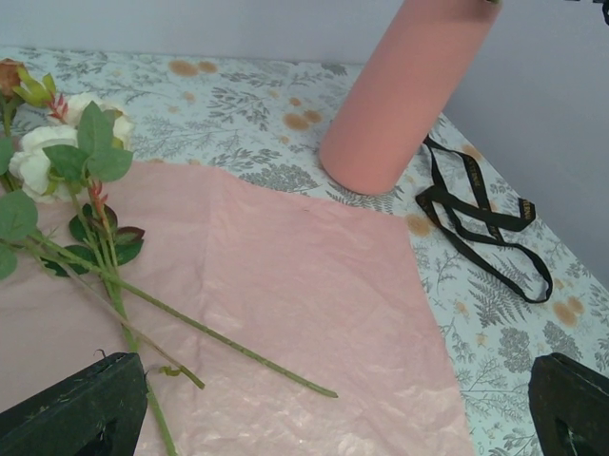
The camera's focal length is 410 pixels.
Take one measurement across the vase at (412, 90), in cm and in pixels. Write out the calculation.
Actual span ≈ 10.6 cm
Opposite edges: (366, 63), (443, 109)
Span in the image = √((443 − 366)² + (109 − 63)²) = 90 px
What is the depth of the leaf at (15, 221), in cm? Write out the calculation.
Actual span ≈ 3.5 cm
Opposite edges: (3, 197), (23, 238)
Span in the image = √((23 − 3)² + (238 − 197)²) = 46 px
Depth = focal length × actual span ÷ span in the image = 410 × 3.5 ÷ 46 = 31.2 cm
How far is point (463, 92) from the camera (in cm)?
88.0
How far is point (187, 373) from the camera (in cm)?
31.9
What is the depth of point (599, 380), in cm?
7.6
